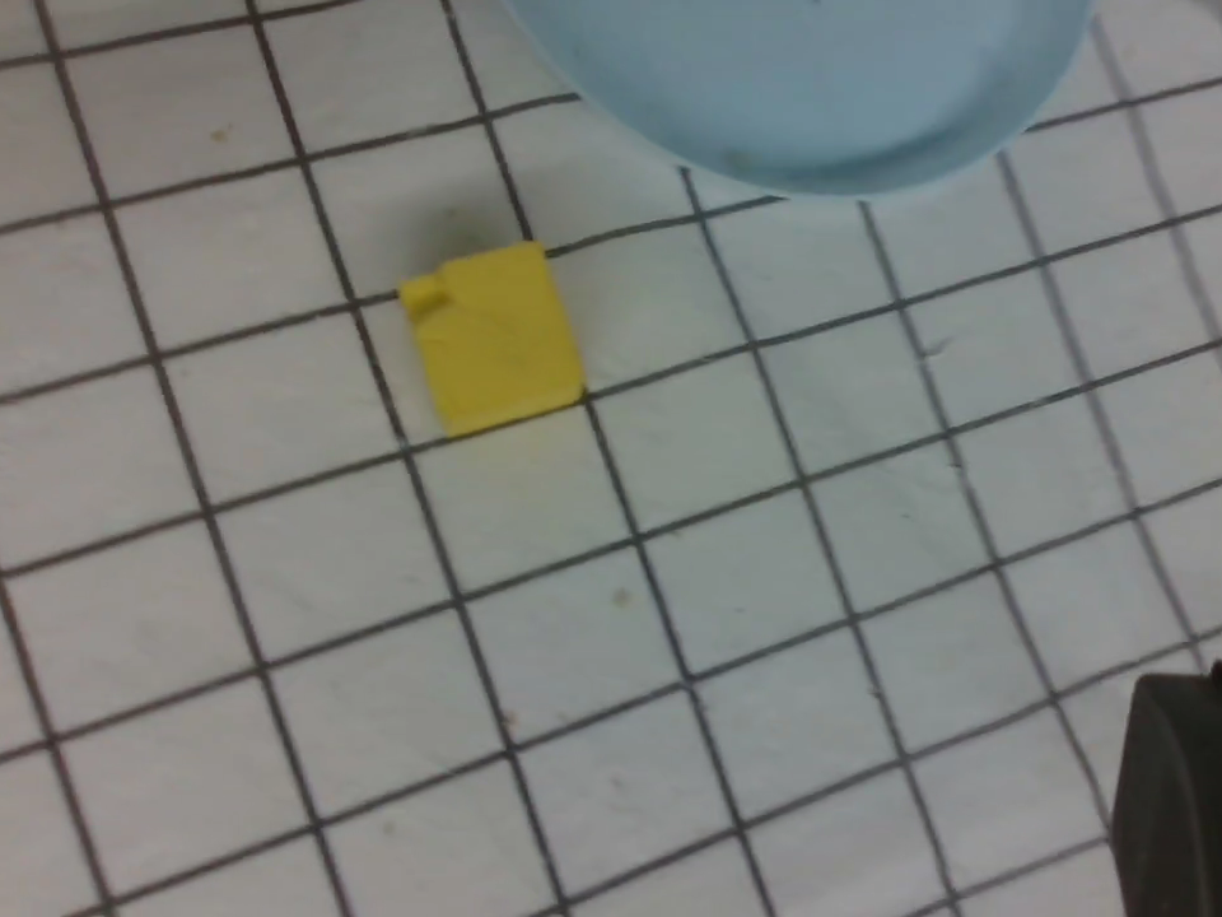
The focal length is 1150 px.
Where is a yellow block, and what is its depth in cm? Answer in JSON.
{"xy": [483, 307], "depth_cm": 27.9}
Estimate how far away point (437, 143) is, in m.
0.33
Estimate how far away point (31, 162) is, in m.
0.30
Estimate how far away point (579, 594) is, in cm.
31.1
